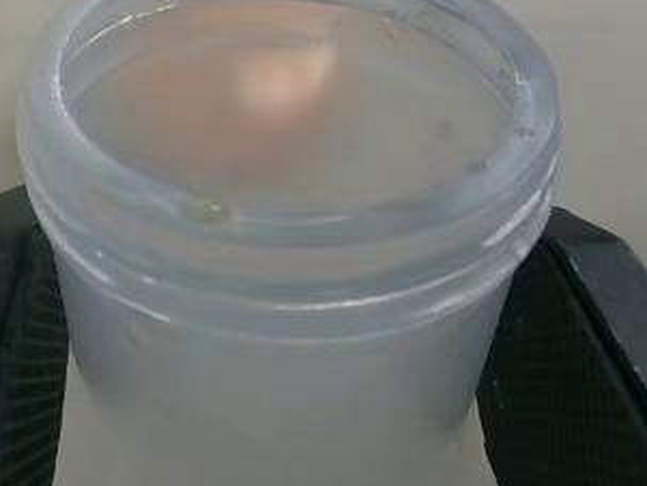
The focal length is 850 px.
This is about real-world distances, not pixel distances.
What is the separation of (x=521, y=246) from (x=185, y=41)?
0.147 ft

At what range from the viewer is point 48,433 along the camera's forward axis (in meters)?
0.07

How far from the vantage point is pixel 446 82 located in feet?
0.30

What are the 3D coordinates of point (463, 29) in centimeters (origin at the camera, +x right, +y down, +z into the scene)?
(1.5, -2.3, 9.2)

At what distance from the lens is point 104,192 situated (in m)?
0.07

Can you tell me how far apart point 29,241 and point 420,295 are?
0.03 metres

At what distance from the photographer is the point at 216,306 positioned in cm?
6.8

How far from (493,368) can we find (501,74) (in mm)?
30

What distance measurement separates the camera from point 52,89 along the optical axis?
7.6 centimetres

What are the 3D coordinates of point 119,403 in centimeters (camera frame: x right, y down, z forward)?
(-2.1, 1.6, 8.5)

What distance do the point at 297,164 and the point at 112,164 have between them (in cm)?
2.4

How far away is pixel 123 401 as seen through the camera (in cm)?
8.4

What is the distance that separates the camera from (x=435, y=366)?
0.255 ft

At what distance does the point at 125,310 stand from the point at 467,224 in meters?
0.03

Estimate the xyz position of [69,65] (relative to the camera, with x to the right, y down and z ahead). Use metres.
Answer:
(-0.026, -0.018, 0.084)

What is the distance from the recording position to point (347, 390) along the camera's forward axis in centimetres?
7.4

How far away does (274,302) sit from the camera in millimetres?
67
